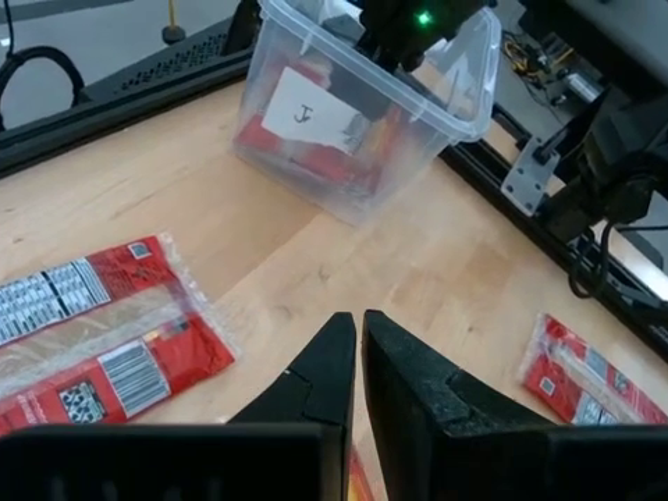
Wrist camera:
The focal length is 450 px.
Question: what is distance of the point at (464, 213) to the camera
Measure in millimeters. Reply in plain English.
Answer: 514 millimetres or so.

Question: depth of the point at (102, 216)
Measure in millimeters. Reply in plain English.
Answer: Close to 310 millimetres.

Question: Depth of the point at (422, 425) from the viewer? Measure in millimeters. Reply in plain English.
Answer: Maybe 60 millimetres.

